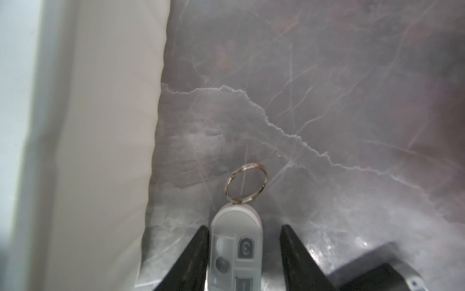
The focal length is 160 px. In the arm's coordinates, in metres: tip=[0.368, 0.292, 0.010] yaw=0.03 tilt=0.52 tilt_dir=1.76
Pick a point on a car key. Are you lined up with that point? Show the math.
Car key: pixel (236, 251)
Going straight down, the gripper lands at: (239, 235)
Error right in the picture ≈ -0.001 m
Error up in the picture ≈ -0.001 m
Picture right, in the arm's axes = (cos(yaw), sin(yaw)) = (cos(0.03), sin(0.03)) = (1.000, 0.030)
Picture up, in the arm's axes = (-sin(yaw), cos(yaw)) = (-0.030, 1.000)
Move = error right · picture right + error up · picture up = -0.001 · (1.000, 0.030) + (-0.001) · (-0.030, 1.000) = (-0.001, -0.001) m
Goal = tip + move = (0.368, 0.292) + (-0.001, -0.001) = (0.367, 0.291) m
Length of the move = √((-0.001)² + (-0.001)²) = 0.001 m
Lined up (within 0.02 m)? 0.001 < 0.02, so yes
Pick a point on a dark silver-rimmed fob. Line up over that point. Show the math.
Dark silver-rimmed fob: pixel (377, 276)
Going straight down, the gripper lands at: (239, 235)
Error right in the picture ≈ 0.072 m
Error up in the picture ≈ -0.014 m
Picture right, in the arm's axes = (cos(yaw), sin(yaw)) = (cos(0.03), sin(0.03)) = (1.000, 0.030)
Picture up, in the arm's axes = (-sin(yaw), cos(yaw)) = (-0.030, 1.000)
Move = error right · picture right + error up · picture up = 0.072 · (1.000, 0.030) + (-0.014) · (-0.030, 1.000) = (0.072, -0.012) m
Goal = tip + move = (0.368, 0.292) + (0.072, -0.012) = (0.440, 0.280) m
Length of the move = √(0.072² + (-0.012)²) = 0.073 m
Lined up to begin with (within 0.02 m)? 0.073 ≥ 0.02, so no
